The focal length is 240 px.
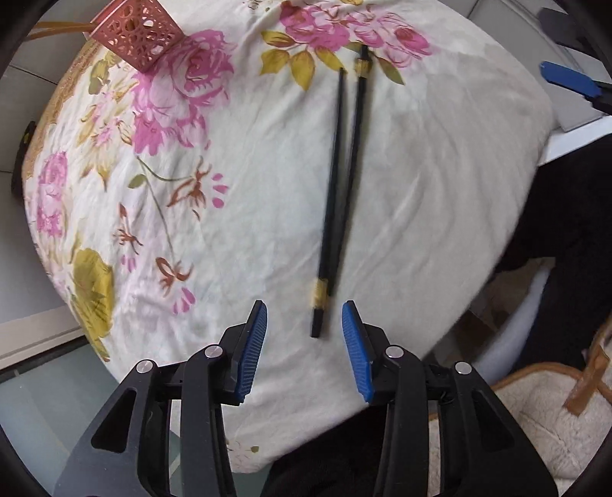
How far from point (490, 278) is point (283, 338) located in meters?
0.160

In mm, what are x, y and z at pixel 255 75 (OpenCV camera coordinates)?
(-41, -141, 149)

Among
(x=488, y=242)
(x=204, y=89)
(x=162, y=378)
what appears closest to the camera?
(x=162, y=378)

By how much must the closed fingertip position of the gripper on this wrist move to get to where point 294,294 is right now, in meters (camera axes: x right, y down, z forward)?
(-0.008, -0.006, 0.021)

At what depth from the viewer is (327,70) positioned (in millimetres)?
142

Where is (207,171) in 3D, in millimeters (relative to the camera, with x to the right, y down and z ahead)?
(-73, -58, 156)

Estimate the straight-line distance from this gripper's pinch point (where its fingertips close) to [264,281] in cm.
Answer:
3.8

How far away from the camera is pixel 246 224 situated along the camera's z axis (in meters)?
0.154

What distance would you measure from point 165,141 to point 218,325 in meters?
0.158

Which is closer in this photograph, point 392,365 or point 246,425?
point 392,365

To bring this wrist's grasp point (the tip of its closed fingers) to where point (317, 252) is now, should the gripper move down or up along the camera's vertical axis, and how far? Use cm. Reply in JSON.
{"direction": "up", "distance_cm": 3.3}

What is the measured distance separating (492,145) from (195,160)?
0.767ft

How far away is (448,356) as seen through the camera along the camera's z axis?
0.145 m

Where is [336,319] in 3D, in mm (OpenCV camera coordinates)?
(20, 45, 148)

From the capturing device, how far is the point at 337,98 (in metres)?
0.142

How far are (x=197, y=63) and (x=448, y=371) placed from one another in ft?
0.936

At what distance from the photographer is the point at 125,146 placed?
166mm

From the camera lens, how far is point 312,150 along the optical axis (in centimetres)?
14.7

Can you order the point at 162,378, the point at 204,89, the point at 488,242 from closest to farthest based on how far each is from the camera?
the point at 162,378 < the point at 488,242 < the point at 204,89

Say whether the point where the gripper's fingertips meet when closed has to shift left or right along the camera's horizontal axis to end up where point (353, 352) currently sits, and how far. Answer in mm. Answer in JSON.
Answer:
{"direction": "right", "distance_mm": 20}

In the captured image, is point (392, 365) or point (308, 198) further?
point (308, 198)

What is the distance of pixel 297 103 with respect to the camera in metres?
0.146

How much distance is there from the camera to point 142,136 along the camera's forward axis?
0.535ft

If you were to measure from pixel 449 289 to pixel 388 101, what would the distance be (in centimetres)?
14.0

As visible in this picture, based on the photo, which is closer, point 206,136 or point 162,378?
point 162,378

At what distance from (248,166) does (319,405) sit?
0.598 feet

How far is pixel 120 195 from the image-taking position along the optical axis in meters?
0.167
